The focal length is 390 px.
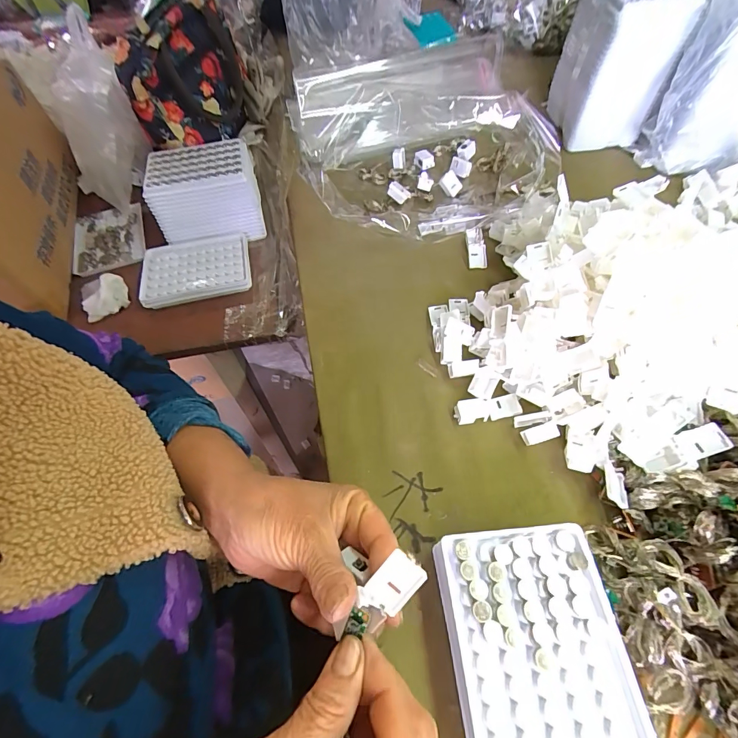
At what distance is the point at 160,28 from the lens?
50.6 centimetres

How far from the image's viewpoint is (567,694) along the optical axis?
8.58 inches

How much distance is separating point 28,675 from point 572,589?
287 millimetres

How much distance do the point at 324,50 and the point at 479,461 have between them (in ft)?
2.47

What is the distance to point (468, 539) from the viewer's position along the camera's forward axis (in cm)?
25.6

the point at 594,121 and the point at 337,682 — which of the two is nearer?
the point at 337,682

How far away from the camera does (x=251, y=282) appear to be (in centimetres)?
48.4

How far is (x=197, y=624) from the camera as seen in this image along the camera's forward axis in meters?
0.27

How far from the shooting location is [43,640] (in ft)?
0.61

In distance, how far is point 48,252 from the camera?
46.4 cm

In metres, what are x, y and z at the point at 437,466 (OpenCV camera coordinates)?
(0.056, 0.079, 0.317)

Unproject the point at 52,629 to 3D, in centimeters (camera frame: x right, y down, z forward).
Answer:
(-15.4, 12.7, 19.0)

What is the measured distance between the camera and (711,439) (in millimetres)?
273

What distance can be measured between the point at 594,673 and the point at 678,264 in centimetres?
29.4

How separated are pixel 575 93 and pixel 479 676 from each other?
672 mm

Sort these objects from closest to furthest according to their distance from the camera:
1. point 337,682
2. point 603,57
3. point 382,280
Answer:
point 337,682
point 382,280
point 603,57

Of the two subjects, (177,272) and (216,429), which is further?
(177,272)

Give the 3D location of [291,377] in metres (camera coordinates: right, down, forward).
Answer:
(-0.245, 0.026, 1.233)

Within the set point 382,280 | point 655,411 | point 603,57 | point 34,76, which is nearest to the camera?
point 655,411

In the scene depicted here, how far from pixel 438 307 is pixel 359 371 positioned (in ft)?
0.35

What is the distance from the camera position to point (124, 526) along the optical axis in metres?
0.21

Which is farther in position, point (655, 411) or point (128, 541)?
point (655, 411)

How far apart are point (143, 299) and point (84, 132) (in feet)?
0.89
